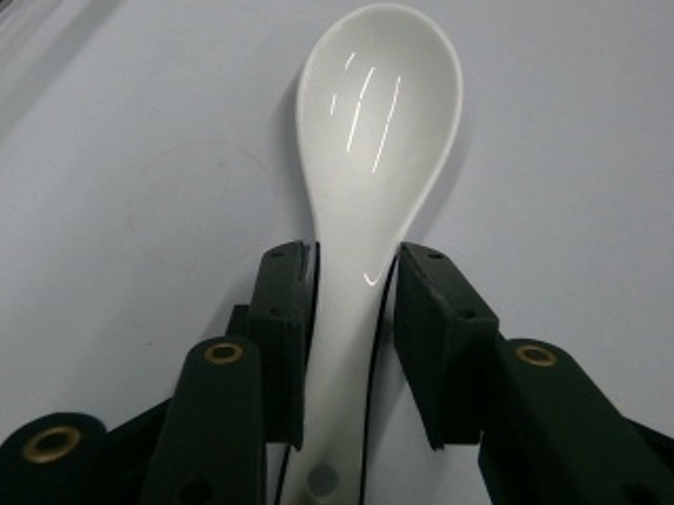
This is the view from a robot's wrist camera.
From where this photo was taken, how far away is the spot at pixel (49, 179)? Roughly is fine. Spell it out.
Twelve centimetres.

Is the gap between the camera and the spot at pixel (660, 228) smaller than 20 centimetres?
Yes.

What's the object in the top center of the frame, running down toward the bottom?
It's a white, glossy spoon with its bowl at the top.

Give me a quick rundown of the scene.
A shiny white spoon lies on a plain whitish surface, bowl pointing away from the camera. Two dark gripper jaws with brass-colored rings at their joints come in from the bottom, one on each side of the handle. There's a faint reddish ring mark on the surface to the left.

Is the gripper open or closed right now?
It's partly open, with the jaws on either side of the handle between them.

